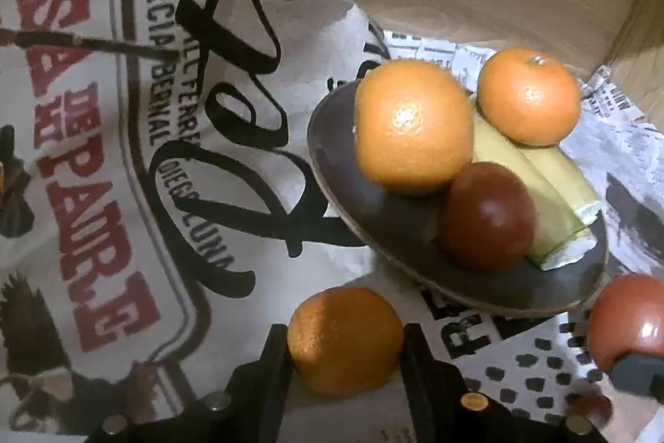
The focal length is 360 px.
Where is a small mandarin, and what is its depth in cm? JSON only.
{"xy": [344, 340], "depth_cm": 9.8}
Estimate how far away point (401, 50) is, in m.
0.283
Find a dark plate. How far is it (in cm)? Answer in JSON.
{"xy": [382, 230], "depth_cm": 15.3}
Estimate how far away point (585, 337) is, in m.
0.153
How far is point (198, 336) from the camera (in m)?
0.126
